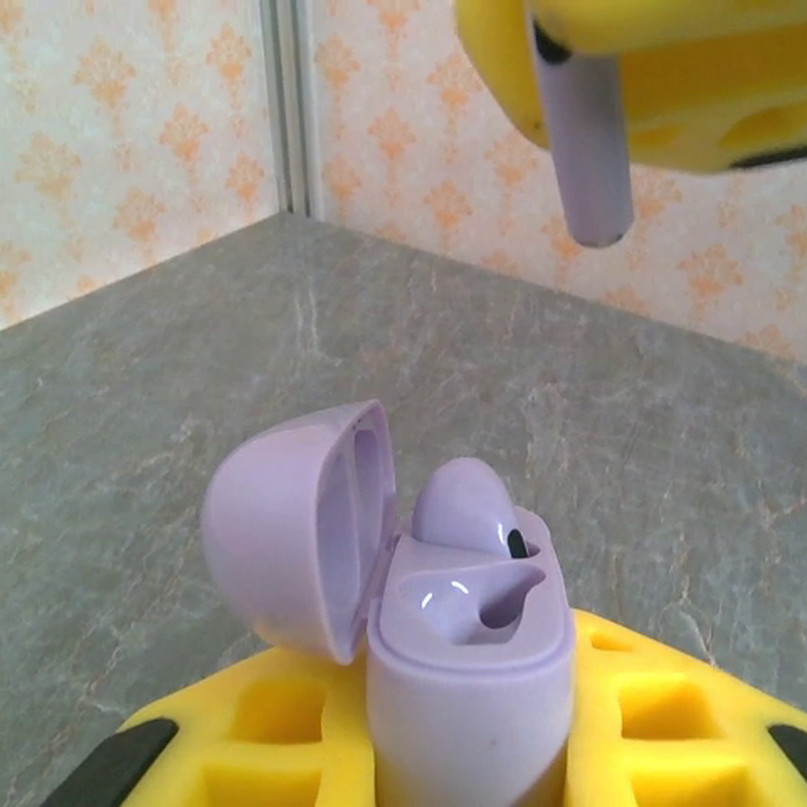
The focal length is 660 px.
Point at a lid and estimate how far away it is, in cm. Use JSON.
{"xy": [298, 505], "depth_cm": 5.7}
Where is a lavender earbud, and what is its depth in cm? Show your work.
Position in the image: (463, 511)
Edges: (420, 495), (514, 511)
Span in pixels = √((514 − 420)² + (511 − 495)²) = 95 px
Physical span ≈ 1.2 cm
Distance from the camera = focal length × physical span / span in pixels = 660 × 1.2 / 95 = 8.3 cm
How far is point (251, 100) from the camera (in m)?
0.702
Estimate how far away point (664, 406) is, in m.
0.497
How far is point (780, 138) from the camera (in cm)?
6.8
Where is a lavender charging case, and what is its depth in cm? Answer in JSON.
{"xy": [310, 555], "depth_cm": 5.5}
